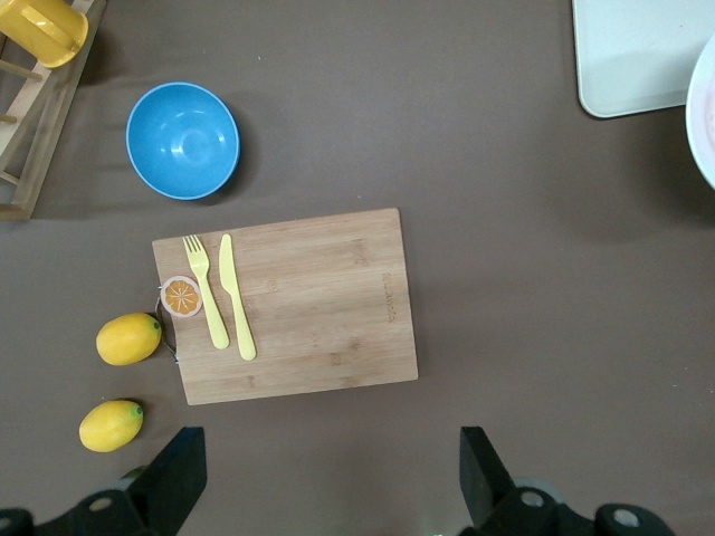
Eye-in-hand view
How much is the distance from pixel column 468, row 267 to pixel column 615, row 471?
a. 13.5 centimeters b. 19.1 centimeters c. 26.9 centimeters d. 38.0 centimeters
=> d
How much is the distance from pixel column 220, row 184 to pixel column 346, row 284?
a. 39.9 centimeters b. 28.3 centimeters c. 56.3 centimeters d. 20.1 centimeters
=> d
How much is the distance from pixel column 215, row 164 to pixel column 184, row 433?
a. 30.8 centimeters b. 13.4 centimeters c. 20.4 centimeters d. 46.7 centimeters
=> d
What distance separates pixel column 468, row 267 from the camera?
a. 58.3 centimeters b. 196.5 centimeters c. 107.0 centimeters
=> a
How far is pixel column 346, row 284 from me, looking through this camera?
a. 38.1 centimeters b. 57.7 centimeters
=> b
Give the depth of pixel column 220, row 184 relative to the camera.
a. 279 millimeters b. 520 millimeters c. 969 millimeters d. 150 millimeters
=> b
